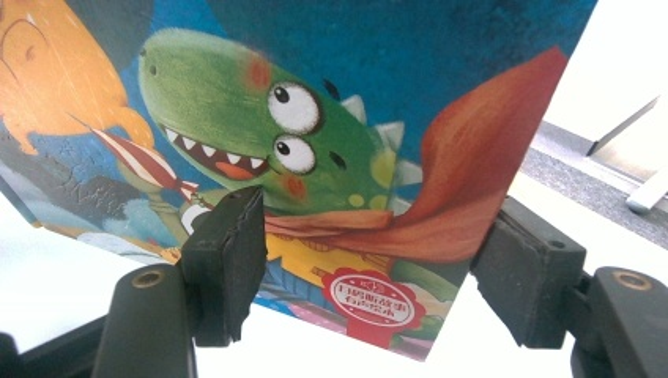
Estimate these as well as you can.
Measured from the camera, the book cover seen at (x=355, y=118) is 7.4 cm away.
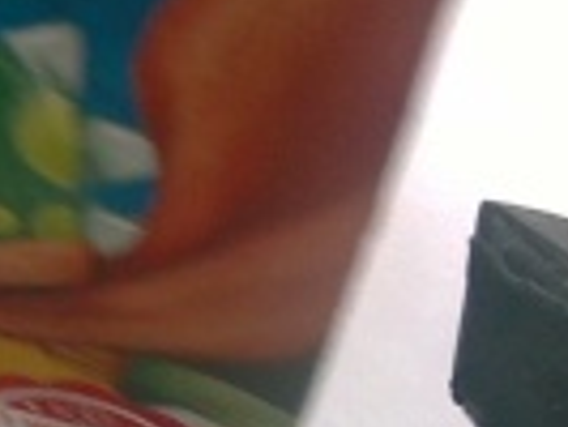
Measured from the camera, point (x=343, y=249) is 8.5 cm away.
